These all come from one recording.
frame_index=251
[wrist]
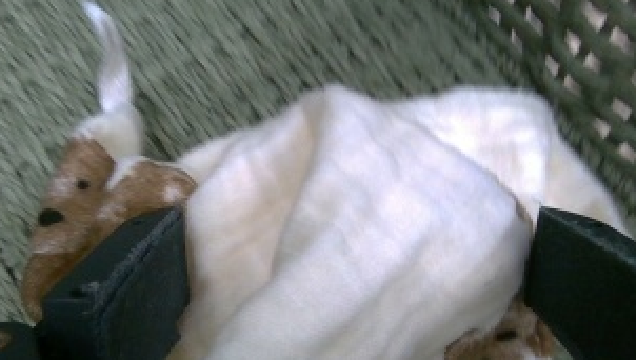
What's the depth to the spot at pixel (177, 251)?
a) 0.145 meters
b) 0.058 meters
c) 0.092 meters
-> c)
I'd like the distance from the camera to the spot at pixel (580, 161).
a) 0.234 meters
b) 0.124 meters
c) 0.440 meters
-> b)
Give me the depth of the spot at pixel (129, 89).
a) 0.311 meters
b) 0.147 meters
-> b)
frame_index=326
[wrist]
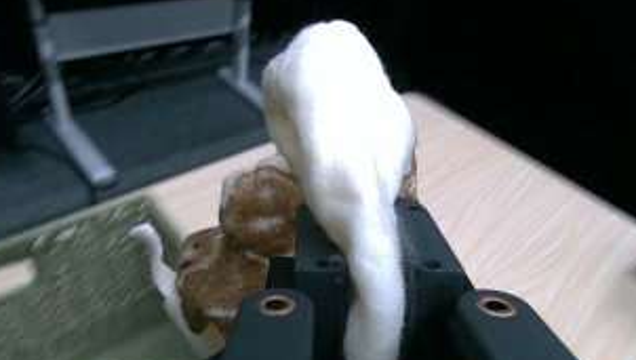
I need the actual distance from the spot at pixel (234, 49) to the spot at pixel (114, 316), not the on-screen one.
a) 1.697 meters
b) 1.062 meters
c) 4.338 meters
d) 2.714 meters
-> a)
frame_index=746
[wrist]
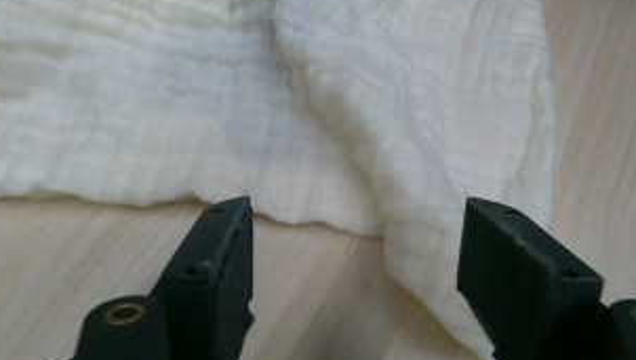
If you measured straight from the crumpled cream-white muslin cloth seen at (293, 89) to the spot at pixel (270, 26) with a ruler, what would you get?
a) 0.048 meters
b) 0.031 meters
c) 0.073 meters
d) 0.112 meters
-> b)
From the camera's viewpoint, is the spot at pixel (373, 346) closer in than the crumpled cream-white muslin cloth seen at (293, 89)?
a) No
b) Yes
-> b)
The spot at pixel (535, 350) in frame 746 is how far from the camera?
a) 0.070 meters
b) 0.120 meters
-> a)
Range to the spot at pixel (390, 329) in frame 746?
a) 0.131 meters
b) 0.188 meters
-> a)
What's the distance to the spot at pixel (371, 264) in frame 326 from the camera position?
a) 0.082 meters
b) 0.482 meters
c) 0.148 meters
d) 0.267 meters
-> a)
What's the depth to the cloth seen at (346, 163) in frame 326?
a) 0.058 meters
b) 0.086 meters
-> b)
